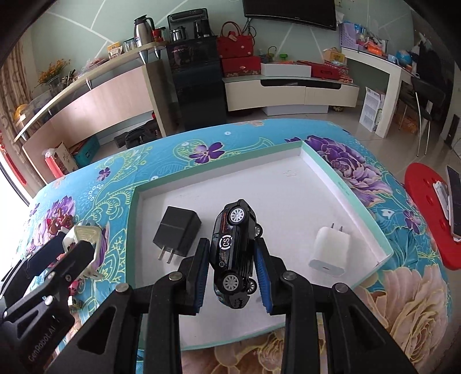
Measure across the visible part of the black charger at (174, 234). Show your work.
Physical span ≈ 4.6 cm
Endpoints: (158, 227), (193, 242)
Span in the image = √((193 − 158)² + (242 − 227)²) = 38 px
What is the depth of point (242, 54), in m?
1.031
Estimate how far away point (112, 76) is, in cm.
100.1
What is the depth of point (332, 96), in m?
1.180
